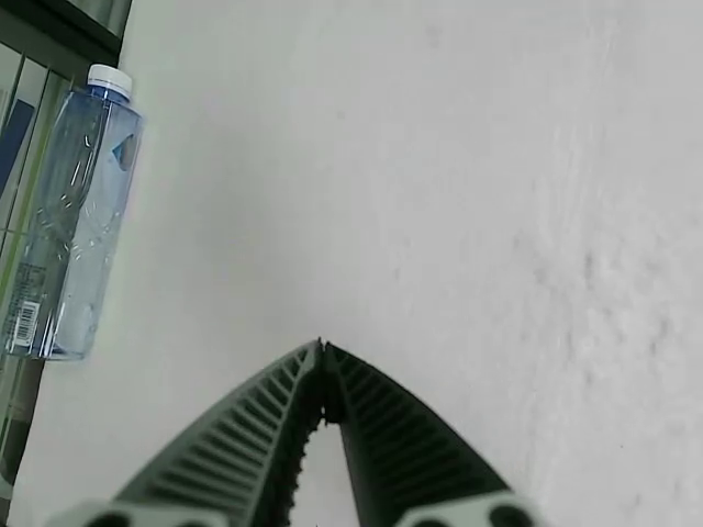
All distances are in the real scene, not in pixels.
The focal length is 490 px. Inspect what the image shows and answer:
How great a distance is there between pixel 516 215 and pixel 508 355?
0.284 feet

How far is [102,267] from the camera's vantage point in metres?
0.409

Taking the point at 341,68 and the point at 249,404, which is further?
the point at 341,68

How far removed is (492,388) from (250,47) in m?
0.315

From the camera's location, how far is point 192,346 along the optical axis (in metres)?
0.377

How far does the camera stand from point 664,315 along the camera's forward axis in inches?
10.93

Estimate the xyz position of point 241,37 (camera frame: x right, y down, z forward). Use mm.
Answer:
(-90, -183, 405)

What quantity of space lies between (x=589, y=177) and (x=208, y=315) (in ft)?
0.916

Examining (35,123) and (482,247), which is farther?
(35,123)

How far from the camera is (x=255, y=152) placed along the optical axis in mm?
384

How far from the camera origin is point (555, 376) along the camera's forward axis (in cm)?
29.2

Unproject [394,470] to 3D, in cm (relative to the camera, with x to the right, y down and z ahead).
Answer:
(0.8, 3.7, 8.8)

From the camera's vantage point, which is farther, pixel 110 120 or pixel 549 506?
pixel 110 120

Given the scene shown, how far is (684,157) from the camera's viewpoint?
28.6cm

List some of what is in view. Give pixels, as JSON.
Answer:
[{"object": "clear plastic bottle", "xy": [71, 220]}]

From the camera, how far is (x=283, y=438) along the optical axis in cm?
9.5

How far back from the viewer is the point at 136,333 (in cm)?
39.6

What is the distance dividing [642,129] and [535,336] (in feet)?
0.454
